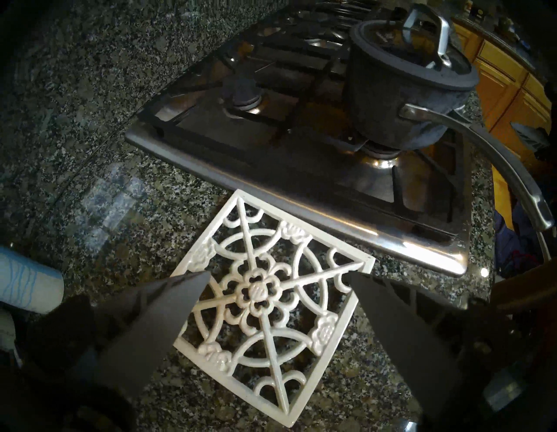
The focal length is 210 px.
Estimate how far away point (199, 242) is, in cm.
22.2
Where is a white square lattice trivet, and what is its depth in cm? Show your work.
Location: (262, 288)
Edge pixels: (216, 380), (303, 221)
Span in pixels = √((303 − 216)² + (380 − 221)²) = 181 px
Physical span ≈ 17.0 cm
Distance from the camera = focal length × physical span / span in pixels = 210 × 17.0 / 181 = 19.7 cm
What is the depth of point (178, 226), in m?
0.253
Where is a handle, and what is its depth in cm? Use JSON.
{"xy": [442, 39], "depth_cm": 14.8}
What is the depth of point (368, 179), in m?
0.263
